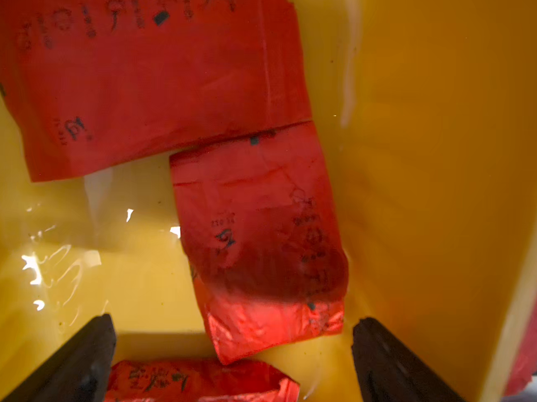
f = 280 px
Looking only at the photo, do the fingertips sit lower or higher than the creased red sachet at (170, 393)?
higher
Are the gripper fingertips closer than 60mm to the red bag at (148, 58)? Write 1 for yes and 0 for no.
0
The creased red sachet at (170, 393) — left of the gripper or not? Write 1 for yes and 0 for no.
1
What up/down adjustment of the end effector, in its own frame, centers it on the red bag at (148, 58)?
up by 79mm
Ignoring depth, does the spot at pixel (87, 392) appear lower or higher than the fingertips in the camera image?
lower
